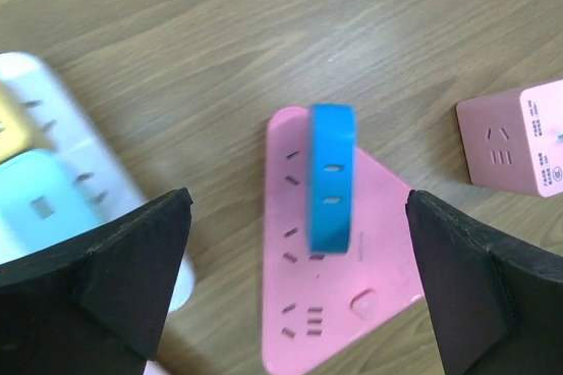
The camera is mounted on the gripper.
With a gradient filter shading the lower part of the frame, which of the yellow charger located at (13, 135) or the long pink power strip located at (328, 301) receives heavier shading? the long pink power strip
Which should a helper touch first if told to work through the objects from right to left in this photo, the long pink power strip or the light blue charger located at (39, 204)? the long pink power strip
Tearing strips off a print of this image starting at its bottom, which of the light blue charger located at (39, 204) or the long pink power strip is torn away first? the long pink power strip
In a Ken Burns effect going from the long pink power strip to the yellow charger located at (13, 135), does the view drift left or right? left
Sweeping upward from the bottom border of the picture, would the yellow charger located at (13, 135) be reached before the light blue charger located at (39, 204)? no
Suppose the lens is sharp at the distance of the long pink power strip. Is the yellow charger located at (13, 135) blurry from being behind the focus or in front of the focus? in front of the focus
